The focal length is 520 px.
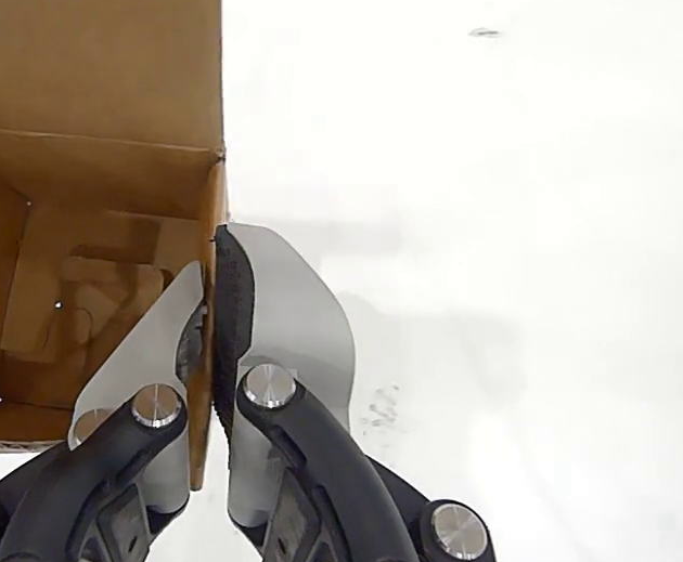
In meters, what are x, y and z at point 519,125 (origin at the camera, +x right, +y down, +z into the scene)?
(0.072, -0.064, 0.233)

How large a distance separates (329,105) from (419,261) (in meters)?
0.080

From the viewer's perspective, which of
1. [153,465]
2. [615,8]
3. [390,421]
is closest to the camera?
[153,465]

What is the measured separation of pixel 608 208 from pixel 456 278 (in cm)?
6.7

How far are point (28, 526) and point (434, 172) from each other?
0.659 ft

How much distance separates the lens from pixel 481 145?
232 millimetres

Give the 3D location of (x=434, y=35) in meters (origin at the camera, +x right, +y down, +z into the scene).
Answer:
(0.039, -0.108, 0.238)

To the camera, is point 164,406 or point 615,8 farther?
point 615,8

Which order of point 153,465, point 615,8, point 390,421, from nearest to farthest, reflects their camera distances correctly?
point 153,465 → point 390,421 → point 615,8

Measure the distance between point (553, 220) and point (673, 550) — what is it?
13.0 centimetres

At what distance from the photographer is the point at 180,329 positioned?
103mm

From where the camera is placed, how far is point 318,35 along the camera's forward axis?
0.238m

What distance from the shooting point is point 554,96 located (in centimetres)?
23.5

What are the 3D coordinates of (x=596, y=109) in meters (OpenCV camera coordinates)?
(0.104, -0.070, 0.234)

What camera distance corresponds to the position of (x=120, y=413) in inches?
3.12

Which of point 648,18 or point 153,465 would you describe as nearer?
point 153,465

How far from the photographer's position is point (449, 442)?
21.7 centimetres

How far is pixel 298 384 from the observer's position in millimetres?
88

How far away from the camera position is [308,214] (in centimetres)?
22.8

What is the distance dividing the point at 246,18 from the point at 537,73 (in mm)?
133

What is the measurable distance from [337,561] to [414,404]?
0.510 ft

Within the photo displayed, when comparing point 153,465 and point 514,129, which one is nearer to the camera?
point 153,465

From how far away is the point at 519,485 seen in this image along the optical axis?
21.6cm
